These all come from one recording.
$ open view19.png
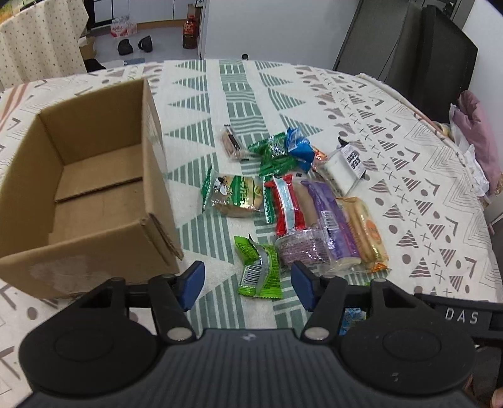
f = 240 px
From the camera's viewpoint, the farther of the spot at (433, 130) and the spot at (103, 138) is the spot at (433, 130).
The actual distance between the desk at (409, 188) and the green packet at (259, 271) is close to 11.9 inches.
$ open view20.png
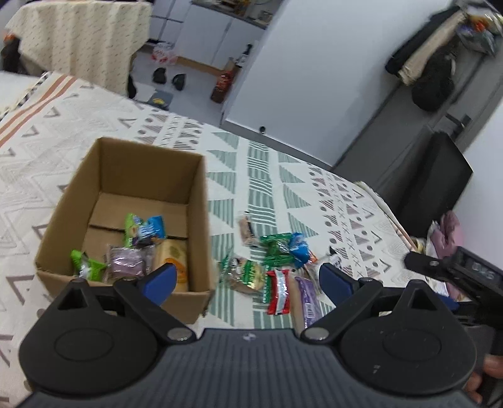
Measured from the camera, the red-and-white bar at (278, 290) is 12.1 inches away.
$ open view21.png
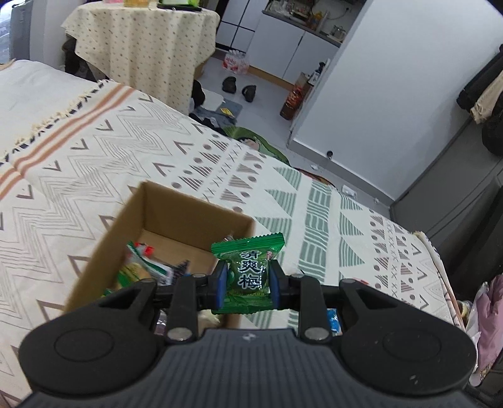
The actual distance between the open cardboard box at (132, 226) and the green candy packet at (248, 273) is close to 7.9 inches.
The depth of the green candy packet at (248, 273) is 5.5 inches.
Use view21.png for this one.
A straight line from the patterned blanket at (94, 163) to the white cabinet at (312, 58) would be 94.5 inches long.
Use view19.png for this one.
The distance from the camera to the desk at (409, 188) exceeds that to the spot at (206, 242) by 3.8 inches.
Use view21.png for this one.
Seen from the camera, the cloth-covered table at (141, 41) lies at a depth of 20.2 inches.
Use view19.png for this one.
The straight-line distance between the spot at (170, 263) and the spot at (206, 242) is 2.6 inches.
